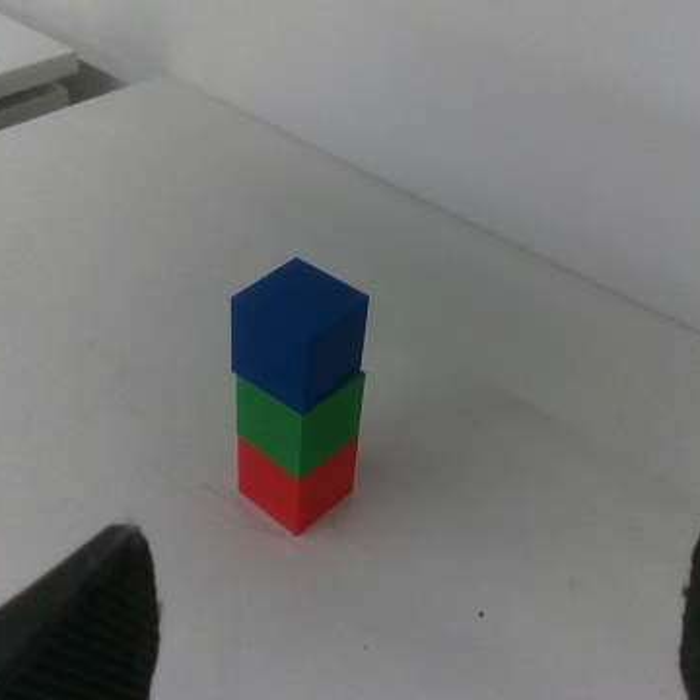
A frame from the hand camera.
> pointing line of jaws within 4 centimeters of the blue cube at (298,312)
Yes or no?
No.
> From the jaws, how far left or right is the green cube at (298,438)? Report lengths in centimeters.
Left: 4.9 centimeters.
